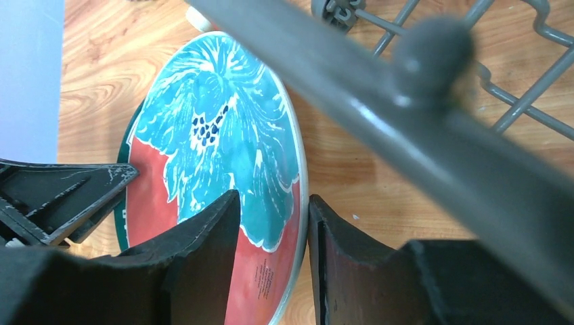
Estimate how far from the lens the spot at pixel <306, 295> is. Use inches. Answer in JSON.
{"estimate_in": 7.5}
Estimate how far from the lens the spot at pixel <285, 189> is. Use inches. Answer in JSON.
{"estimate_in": 5.7}
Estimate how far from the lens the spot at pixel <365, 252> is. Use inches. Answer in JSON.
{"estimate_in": 2.8}
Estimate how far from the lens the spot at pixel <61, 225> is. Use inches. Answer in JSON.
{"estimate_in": 8.6}
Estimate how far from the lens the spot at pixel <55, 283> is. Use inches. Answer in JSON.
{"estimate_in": 1.4}
